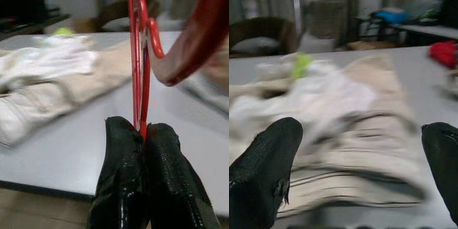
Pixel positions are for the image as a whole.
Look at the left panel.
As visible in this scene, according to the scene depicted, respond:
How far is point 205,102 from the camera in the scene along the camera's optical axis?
0.277 m

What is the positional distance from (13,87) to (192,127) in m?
0.264

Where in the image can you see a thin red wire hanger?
(138, 71)

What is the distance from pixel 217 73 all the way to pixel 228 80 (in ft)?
0.056

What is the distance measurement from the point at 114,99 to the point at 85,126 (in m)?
0.077

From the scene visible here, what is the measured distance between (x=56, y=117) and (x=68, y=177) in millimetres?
114

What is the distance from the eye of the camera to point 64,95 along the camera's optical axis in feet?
0.967

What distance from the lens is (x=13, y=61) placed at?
353 mm

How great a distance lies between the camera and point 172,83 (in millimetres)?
67

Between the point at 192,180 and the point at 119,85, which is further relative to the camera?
the point at 119,85

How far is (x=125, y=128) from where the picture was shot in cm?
8.4

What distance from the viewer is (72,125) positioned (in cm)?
27.4

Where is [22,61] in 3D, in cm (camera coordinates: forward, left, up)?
(35.5, 16.6, 9.6)

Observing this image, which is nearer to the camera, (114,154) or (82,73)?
(114,154)

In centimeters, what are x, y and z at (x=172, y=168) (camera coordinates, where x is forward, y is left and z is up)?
(6.1, -1.9, -1.7)

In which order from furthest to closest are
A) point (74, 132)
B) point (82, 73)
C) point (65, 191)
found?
point (82, 73) → point (74, 132) → point (65, 191)

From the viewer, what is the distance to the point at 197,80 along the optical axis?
0.281m

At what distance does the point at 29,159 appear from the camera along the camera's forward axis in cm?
23.1
